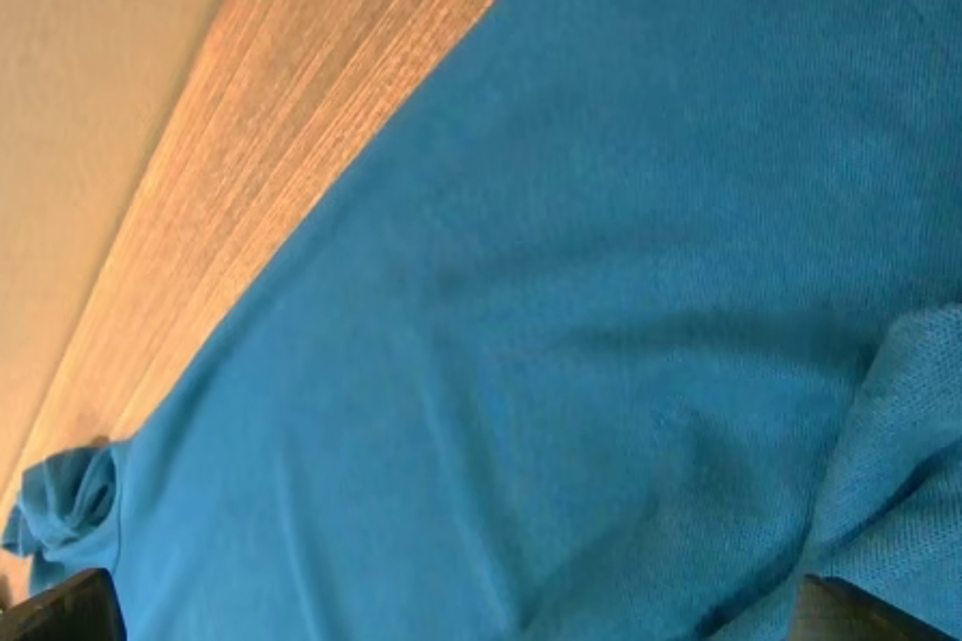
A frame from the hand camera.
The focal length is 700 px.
For the blue cloth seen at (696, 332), what's the left/right correction for the gripper (millimeters)? Digits only. Positive means right. -> 65
Question for the scene: gripper goes 260 millimetres ahead in its facing direction — is the blue cloth still beyond it? -> No.
